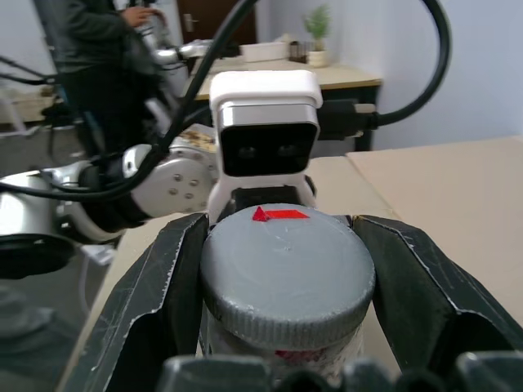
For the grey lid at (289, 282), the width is 4.3 cm.
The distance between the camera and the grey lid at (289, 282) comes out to 7.9 cm.
